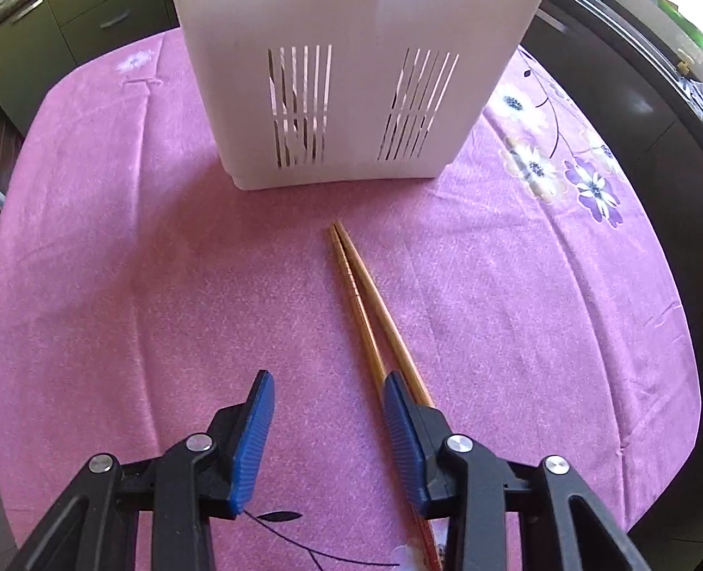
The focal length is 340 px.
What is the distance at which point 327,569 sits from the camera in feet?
0.390

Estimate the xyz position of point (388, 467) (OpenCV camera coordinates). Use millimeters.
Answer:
(19, 86, 141)

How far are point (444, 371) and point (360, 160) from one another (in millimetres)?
119

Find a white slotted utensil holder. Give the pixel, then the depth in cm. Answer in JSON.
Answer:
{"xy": [347, 79], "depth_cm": 11.8}

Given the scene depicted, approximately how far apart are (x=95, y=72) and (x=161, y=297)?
306 millimetres

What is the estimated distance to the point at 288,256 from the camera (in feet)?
0.565

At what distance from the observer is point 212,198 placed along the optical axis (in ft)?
0.591

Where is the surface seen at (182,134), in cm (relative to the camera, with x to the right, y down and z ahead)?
(-11.6, -10.8, 19.7)

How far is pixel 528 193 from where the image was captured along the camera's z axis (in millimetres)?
213

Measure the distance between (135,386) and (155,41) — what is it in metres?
0.359

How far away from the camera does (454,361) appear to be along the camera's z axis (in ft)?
0.537

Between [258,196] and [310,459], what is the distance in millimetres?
144

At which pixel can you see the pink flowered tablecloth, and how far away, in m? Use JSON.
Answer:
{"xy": [124, 280], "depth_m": 0.156}

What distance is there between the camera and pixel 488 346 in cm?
16.9

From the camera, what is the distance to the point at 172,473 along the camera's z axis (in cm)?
6.0

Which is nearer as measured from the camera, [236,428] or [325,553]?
[236,428]

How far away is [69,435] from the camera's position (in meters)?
0.121

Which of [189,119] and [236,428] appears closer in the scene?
[236,428]

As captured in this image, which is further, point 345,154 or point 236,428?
point 345,154
